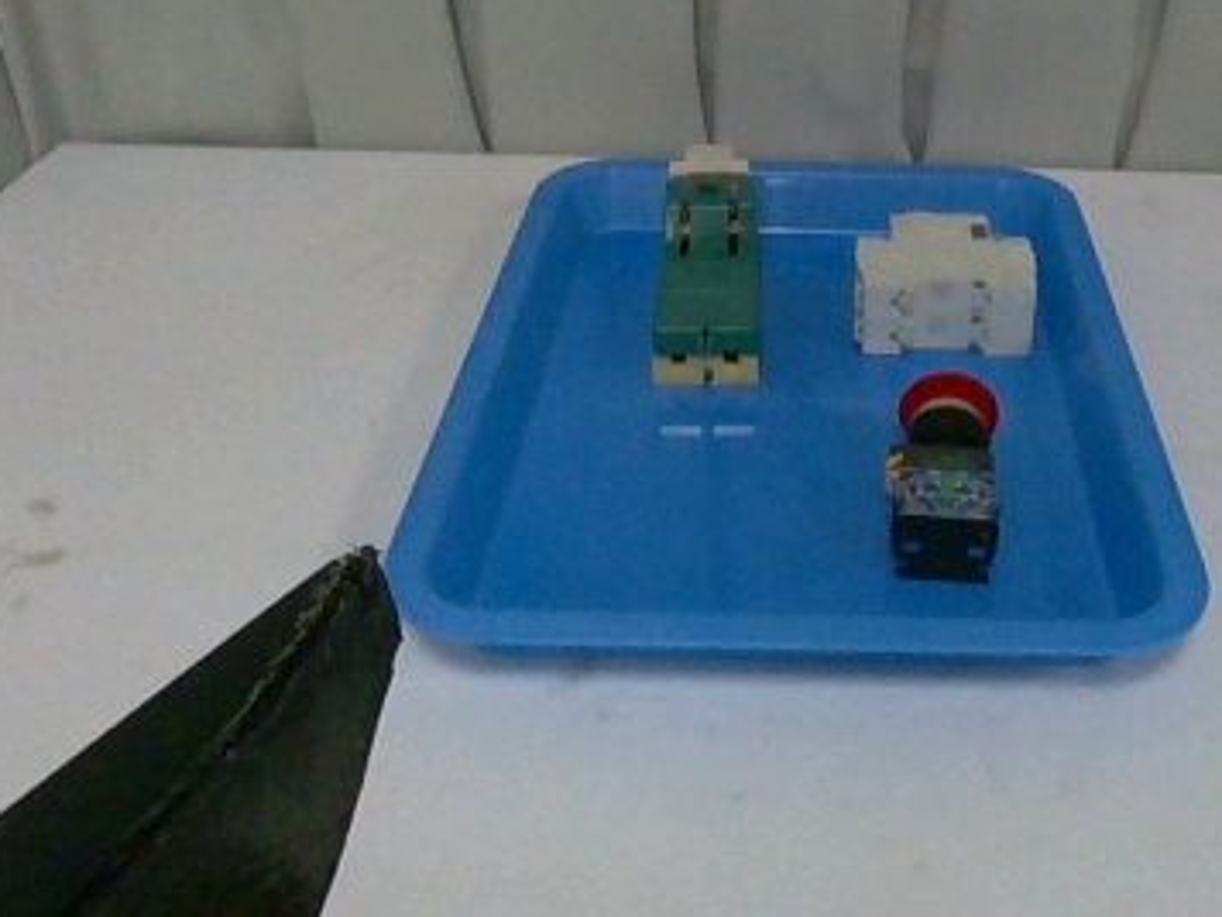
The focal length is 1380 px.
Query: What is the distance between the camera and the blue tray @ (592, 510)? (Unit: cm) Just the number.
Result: 50.7
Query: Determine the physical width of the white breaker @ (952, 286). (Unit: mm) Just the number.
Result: 76
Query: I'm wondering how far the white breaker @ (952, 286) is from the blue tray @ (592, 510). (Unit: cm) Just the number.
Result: 18.0
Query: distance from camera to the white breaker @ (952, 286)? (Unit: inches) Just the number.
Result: 22.9
